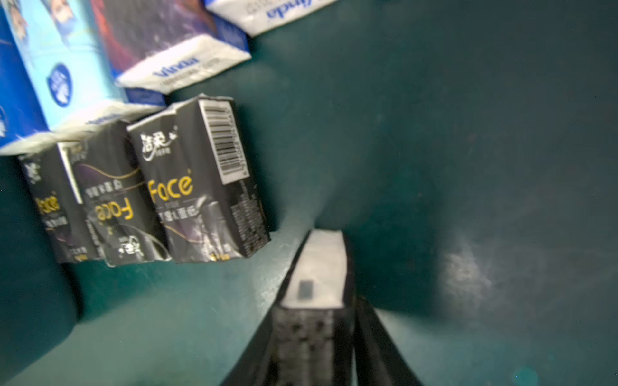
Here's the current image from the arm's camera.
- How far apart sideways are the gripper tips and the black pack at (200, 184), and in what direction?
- 0.045 m to the left
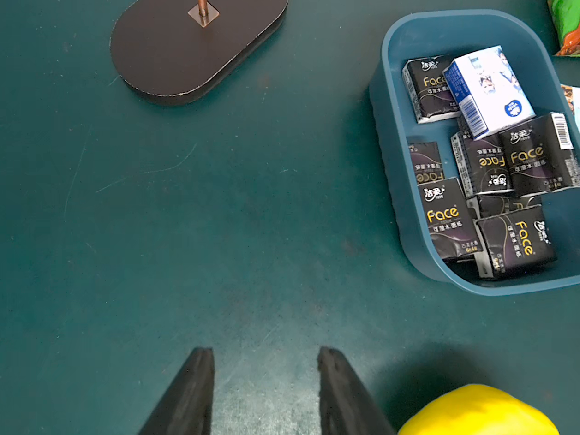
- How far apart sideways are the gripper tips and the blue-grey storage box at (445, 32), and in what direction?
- 0.176 m to the right
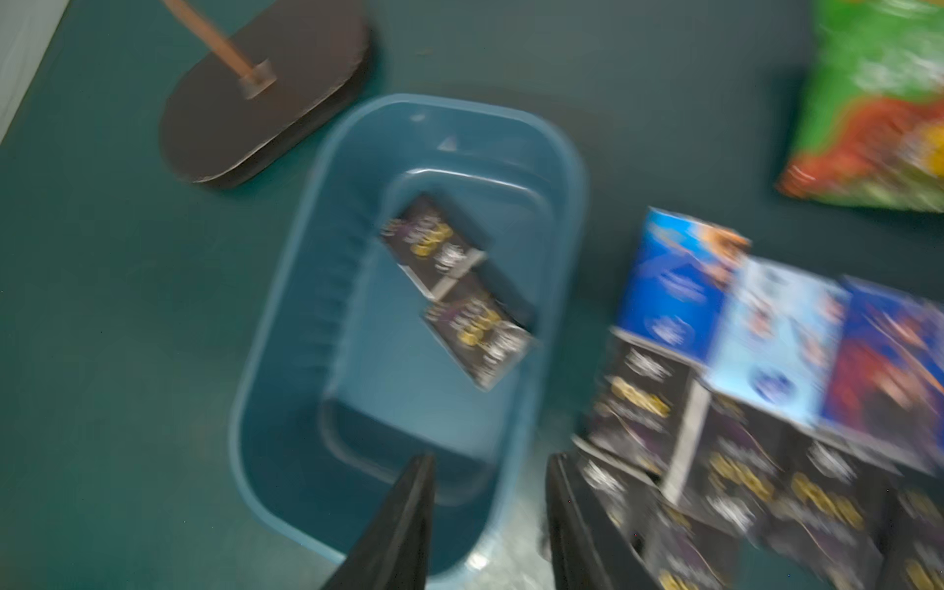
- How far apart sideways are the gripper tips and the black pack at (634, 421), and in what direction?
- 0.092 m to the right
